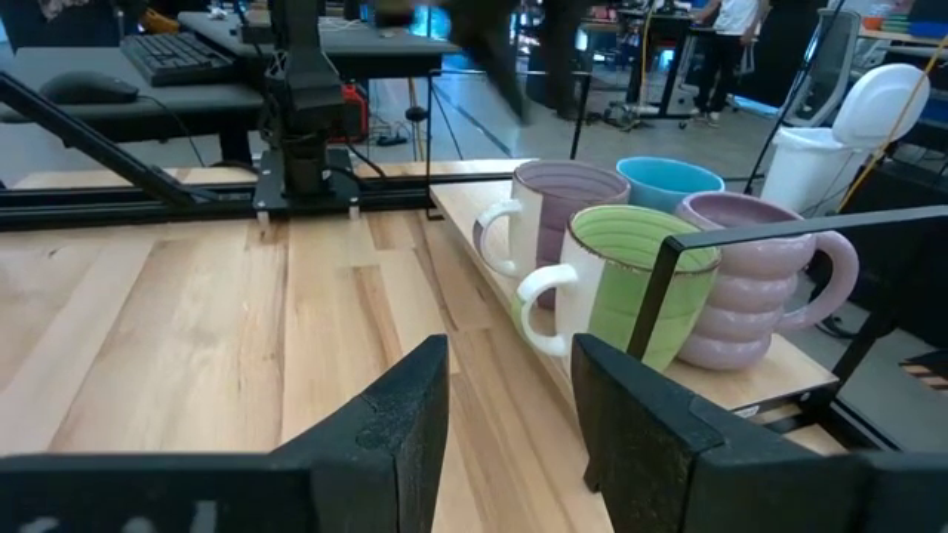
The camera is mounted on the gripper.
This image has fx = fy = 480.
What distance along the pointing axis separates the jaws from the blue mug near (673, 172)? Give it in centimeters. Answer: 32.3
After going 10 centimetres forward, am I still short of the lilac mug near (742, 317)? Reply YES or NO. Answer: YES
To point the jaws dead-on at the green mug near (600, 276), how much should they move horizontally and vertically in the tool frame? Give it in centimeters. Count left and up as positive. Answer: -5.8, -3.7
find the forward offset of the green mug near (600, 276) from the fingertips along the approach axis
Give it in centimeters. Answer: 14.1
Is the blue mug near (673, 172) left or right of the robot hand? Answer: right
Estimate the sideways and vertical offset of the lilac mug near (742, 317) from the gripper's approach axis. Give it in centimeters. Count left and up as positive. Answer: -16.4, -8.1
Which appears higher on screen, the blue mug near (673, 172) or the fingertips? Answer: the blue mug near (673, 172)
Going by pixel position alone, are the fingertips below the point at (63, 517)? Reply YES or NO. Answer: NO
